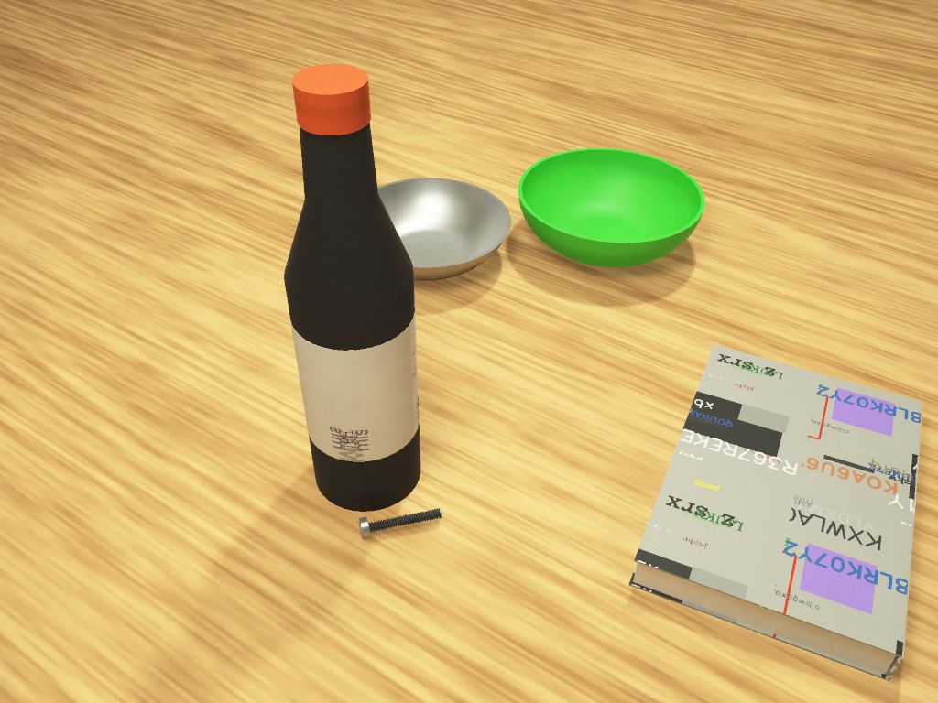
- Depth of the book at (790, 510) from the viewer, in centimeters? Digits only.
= 44.8
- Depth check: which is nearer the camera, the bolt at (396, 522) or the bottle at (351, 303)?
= bottle
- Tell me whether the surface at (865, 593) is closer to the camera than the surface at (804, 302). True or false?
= true
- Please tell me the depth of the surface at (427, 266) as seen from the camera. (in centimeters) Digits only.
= 59.0
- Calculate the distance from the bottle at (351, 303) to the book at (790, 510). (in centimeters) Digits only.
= 25.0
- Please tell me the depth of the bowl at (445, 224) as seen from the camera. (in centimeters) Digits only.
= 68.0
